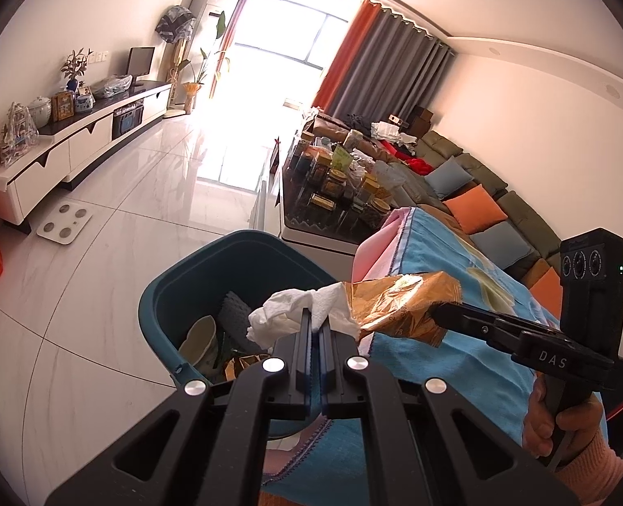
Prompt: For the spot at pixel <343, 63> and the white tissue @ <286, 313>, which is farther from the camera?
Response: The spot at pixel <343, 63>.

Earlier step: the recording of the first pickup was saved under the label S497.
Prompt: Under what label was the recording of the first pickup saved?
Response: It was saved under the label S497.

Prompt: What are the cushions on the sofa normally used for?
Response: They are used to make sitting or leaning on the sofa more comfortable.

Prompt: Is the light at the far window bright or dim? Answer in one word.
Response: Bright

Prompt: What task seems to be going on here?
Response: Putting trash in a bin

